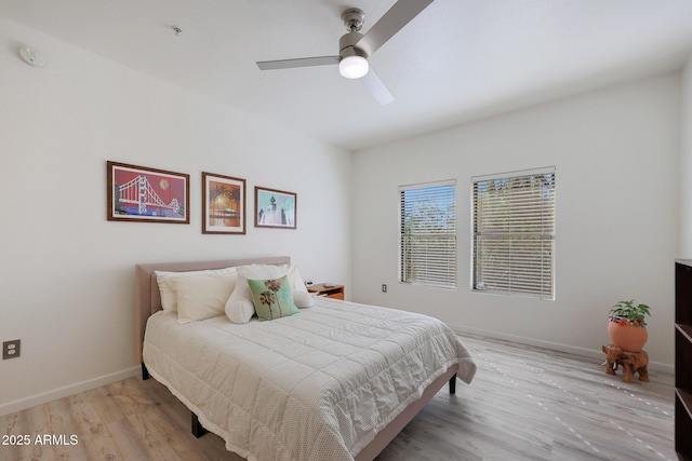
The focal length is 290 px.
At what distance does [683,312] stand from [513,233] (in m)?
1.88

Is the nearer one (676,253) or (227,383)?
(227,383)

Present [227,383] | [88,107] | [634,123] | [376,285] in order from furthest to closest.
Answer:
[376,285]
[634,123]
[88,107]
[227,383]

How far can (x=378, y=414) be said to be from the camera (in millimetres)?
1455

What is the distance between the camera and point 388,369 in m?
1.61

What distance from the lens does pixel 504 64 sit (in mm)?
2455

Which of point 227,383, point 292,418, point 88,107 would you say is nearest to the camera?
point 292,418

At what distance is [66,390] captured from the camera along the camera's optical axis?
2223 mm

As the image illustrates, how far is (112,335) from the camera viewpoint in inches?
97.2

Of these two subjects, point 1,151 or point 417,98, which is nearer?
point 1,151

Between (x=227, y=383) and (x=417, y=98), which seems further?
(x=417, y=98)

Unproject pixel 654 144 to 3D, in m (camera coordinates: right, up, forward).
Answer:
(2.85, 0.80, 2.69)

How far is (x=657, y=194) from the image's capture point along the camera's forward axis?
2.68m

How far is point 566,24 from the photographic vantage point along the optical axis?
200 centimetres

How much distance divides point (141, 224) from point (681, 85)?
195 inches

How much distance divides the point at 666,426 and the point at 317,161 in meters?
4.22

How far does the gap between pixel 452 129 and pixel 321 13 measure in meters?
2.52

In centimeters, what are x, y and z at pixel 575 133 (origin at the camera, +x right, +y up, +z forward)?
(241, 102, 304)

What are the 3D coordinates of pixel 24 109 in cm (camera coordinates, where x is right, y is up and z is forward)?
(-230, 87, 208)

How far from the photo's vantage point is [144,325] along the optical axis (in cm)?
245

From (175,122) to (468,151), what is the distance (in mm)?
3362

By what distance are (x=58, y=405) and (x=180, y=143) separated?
7.59 ft

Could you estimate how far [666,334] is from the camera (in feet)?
8.62
